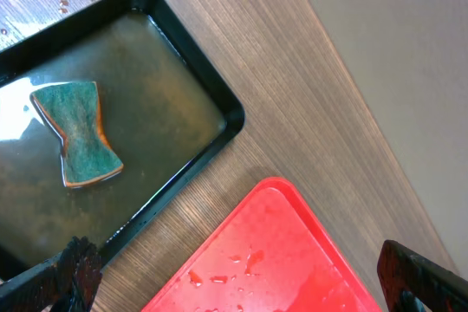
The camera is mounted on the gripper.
**I want to point straight at the red tray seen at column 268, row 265. In my camera view, up or down?**
down

**What move do the gripper fingers need, in their own frame, to reach the green sponge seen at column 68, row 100?**
15.0 cm to the left, then 0.9 cm up, then 17.0 cm forward

**how far is the red tray off the gripper centerline, left or right?**
3.9 cm to the right

**How far ahead, along the approach direction, is the red tray from the gripper fingers?**
20.5 cm

